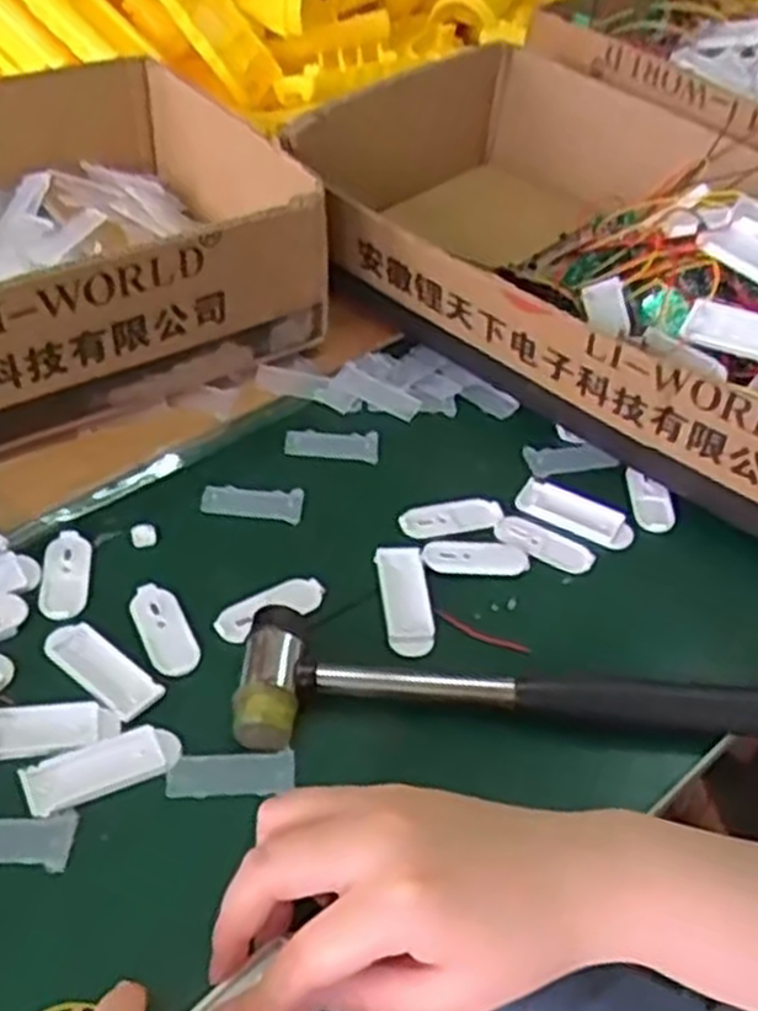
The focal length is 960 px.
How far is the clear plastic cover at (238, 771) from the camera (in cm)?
36.4
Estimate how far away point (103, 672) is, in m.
0.39
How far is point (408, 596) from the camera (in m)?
0.42
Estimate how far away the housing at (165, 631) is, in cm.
40.9
